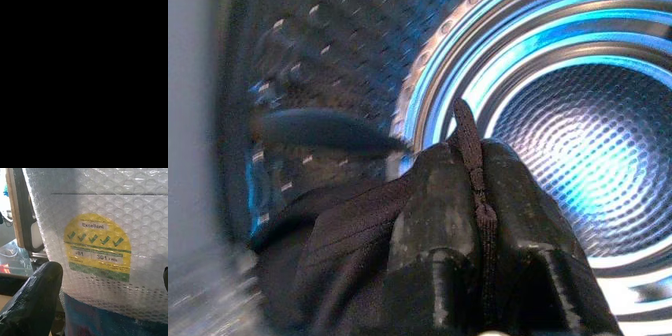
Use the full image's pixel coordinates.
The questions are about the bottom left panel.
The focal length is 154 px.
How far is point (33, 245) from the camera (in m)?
0.371
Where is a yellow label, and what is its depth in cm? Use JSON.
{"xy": [97, 245], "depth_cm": 17.2}
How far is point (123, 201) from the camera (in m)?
0.131
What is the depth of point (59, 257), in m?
0.209
